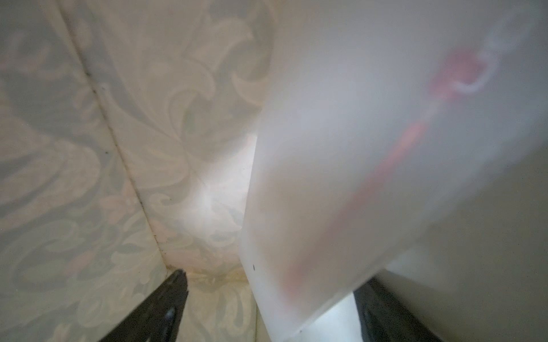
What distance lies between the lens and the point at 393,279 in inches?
3.02

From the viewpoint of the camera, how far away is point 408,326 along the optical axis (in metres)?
0.06

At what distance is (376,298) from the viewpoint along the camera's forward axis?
7.5cm

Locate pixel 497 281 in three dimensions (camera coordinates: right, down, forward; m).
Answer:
(0.058, 0.027, 0.049)

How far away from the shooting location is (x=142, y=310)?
0.223ft

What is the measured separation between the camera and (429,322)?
2.57 inches

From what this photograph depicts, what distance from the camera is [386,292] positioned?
0.248 feet

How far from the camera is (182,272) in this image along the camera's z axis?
92mm

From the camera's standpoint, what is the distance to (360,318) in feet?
0.29

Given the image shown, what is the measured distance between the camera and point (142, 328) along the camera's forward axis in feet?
0.21
